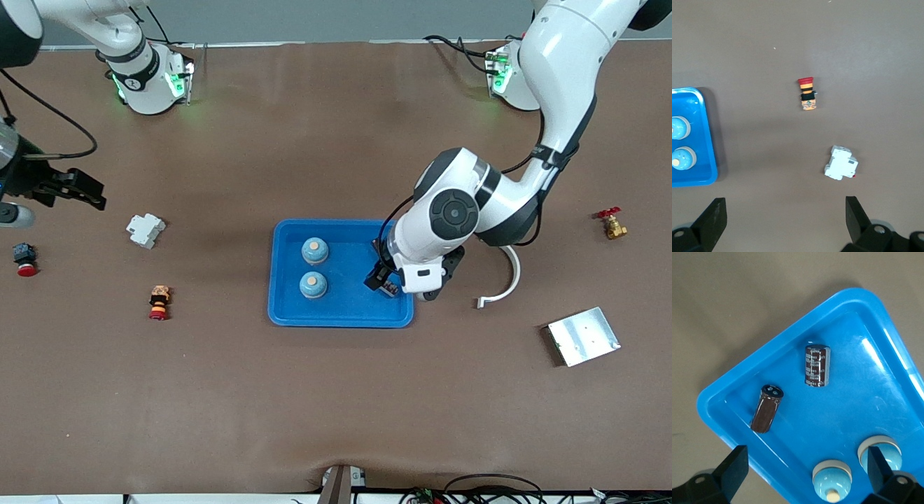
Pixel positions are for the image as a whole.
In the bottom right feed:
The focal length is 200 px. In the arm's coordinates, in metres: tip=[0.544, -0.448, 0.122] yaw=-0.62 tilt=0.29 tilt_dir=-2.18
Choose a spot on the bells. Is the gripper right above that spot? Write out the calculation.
Bells: pixel (832, 480)
Going straight down, the gripper lands at: (812, 392)
Error right in the picture ≈ 0.026 m
Error up in the picture ≈ -0.134 m
Picture right, in the arm's axes = (cos(yaw), sin(yaw)) = (cos(-0.62), sin(-0.62)) = (0.814, -0.581)
Picture up, in the arm's axes = (-sin(yaw), cos(yaw)) = (0.581, 0.814)
Move = error right × picture right + error up × picture up = 0.026 × (0.814, -0.581) + (-0.134) × (0.581, 0.814) = (-0.057, -0.124) m
New position = tip + move = (0.544, -0.448) + (-0.057, -0.124) = (0.487, -0.572) m
Distance to move = √((-0.057)² + (-0.124)²) = 0.136 m
Lined up (within 0.02 m)? 0.136 ≥ 0.02, so no
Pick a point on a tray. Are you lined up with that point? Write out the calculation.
Tray: pixel (861, 388)
Going straight down, the gripper lands at: (812, 392)
Error right in the picture ≈ 0.065 m
Error up in the picture ≈ 0.005 m
Picture right, in the arm's axes = (cos(yaw), sin(yaw)) = (cos(-0.62), sin(-0.62)) = (0.814, -0.581)
Picture up, in the arm's axes = (-sin(yaw), cos(yaw)) = (0.581, 0.814)
Move = error right × picture right + error up × picture up = 0.065 × (0.814, -0.581) + 0.005 × (0.581, 0.814) = (0.056, -0.034) m
New position = tip + move = (0.544, -0.448) + (0.056, -0.034) = (0.600, -0.482) m
Distance to move = √(0.056² + (-0.034)²) = 0.066 m
Lined up (within 0.02 m)? 0.066 ≥ 0.02, so no
